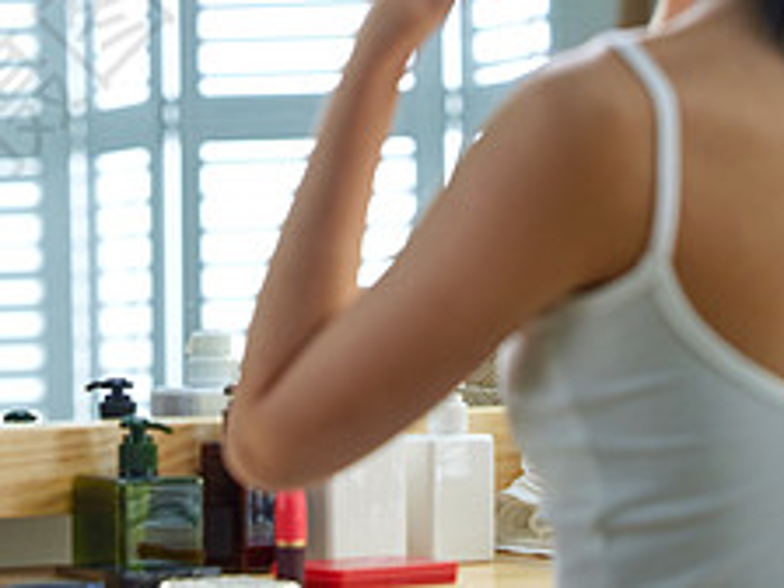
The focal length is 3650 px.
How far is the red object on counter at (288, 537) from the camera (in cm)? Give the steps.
Edge pixels: (290, 490), (291, 581)
Real size ≈ 6.8 cm
Size in the image = √((291 − 290)² + (581 − 490)²) = 91 px
Distance from the camera = focal length × real size / size in the image = 3650 × 6.8 / 91 = 272.7 cm
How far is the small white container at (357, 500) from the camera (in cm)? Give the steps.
Edge pixels: (396, 438), (396, 560)
Real size ≈ 9.2 cm
Size in the image = 560 − 438 = 122 px
Distance from the camera = focal length × real size / size in the image = 3650 × 9.2 / 122 = 275.2 cm
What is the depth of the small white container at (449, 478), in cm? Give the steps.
Edge pixels: (457, 391), (464, 563)
Real size ≈ 13.3 cm
Size in the image = √((464 − 457)² + (563 − 391)²) = 172 px
Distance from the camera = focal length × real size / size in the image = 3650 × 13.3 / 172 = 282.2 cm
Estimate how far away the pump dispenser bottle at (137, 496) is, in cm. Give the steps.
Edge pixels: (124, 379), (124, 576)
Real size ≈ 14.7 cm
Size in the image = 576 − 379 = 197 px
Distance from the camera = focal length × real size / size in the image = 3650 × 14.7 / 197 = 272.4 cm
